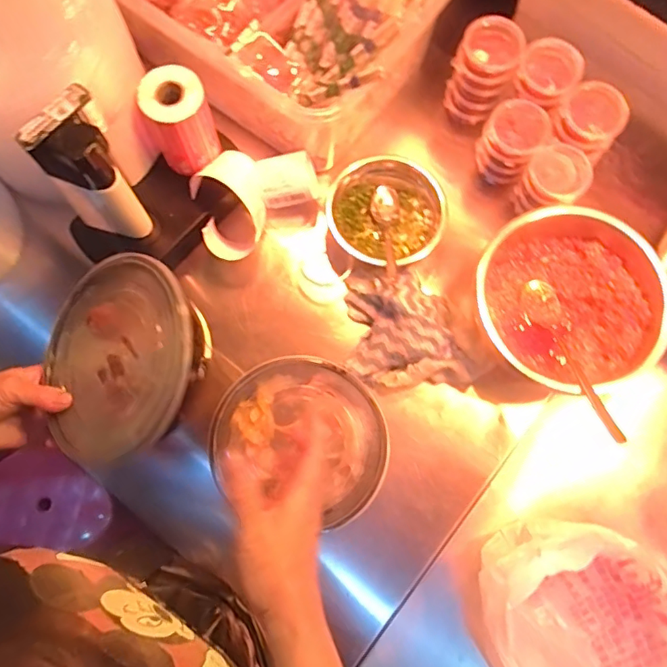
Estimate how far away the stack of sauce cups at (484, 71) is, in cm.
60.0
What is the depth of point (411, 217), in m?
0.56
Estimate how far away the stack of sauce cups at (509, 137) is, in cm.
59.8
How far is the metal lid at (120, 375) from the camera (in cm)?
42.1
